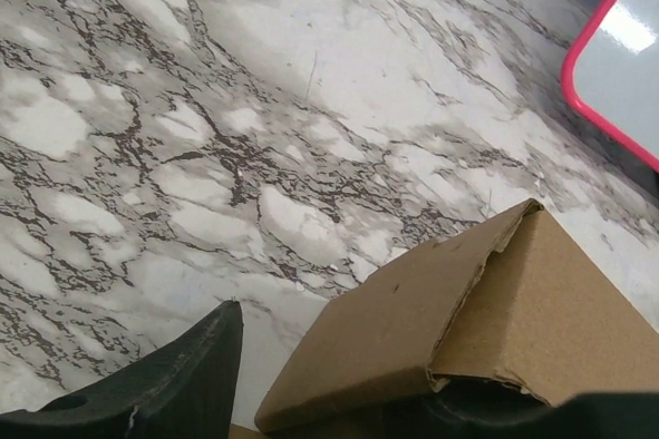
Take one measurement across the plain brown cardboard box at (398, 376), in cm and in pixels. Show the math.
True size ~ 9.9 cm
Edge pixels: (259, 428), (620, 294)
Size in the image = sqrt((620 - 259)**2 + (428 - 294)**2) = 385 px
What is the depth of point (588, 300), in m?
0.097
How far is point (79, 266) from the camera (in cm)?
13.8
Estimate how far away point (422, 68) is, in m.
0.263
